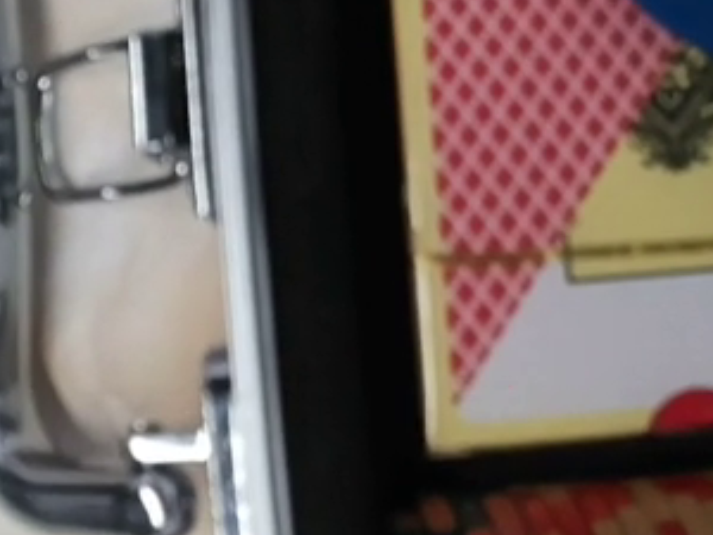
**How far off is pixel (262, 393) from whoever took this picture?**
The depth is 13.1 cm.

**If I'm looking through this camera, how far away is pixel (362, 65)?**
Somewhere near 14.1 cm.

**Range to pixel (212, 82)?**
Estimated at 13.1 cm.

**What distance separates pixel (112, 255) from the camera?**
Roughly 16.4 cm from the viewpoint.

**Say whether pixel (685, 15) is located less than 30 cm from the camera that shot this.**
Yes.

